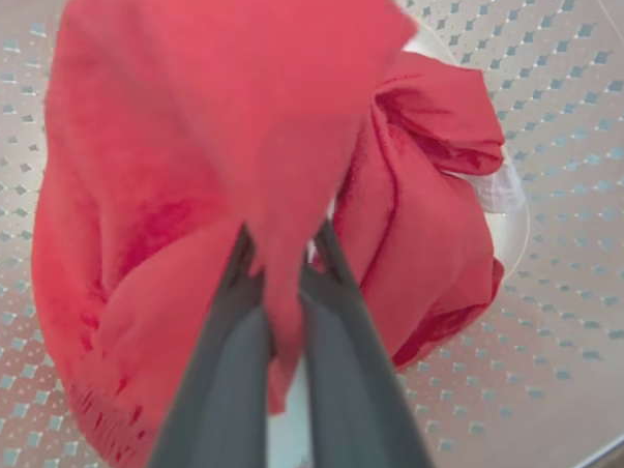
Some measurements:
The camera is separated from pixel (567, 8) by 0.199 m.
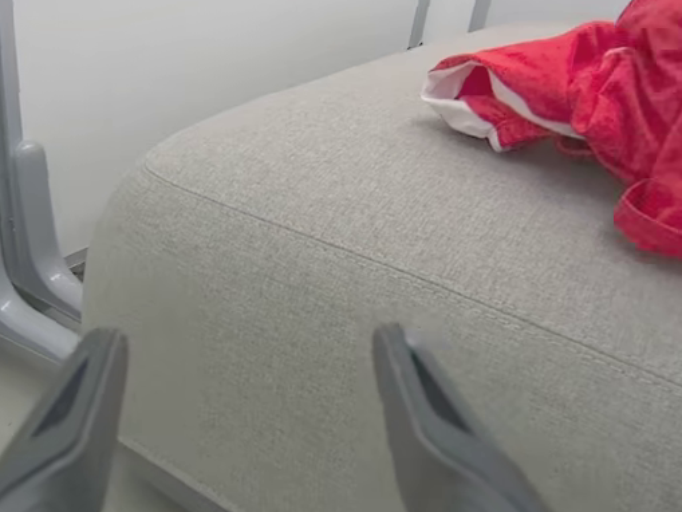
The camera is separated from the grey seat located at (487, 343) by 0.337 m.
